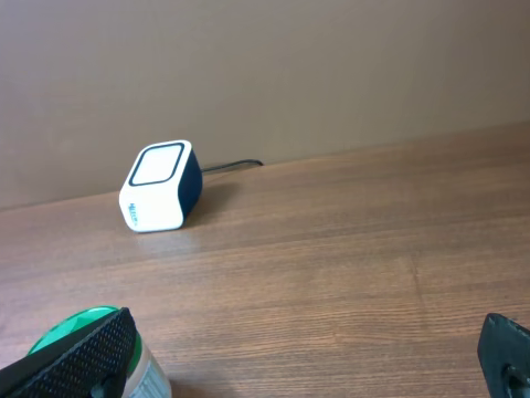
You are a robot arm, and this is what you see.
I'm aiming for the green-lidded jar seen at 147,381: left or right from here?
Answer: Left, no doubt.
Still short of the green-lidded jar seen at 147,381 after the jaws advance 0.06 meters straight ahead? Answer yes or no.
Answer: yes
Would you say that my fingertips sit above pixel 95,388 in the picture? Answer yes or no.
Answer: Yes.
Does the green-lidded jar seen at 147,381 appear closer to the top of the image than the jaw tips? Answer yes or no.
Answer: No.
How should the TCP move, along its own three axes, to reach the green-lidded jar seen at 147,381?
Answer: Move the gripper 0.102 meters left, 0.129 meters down and 0.085 meters forward.
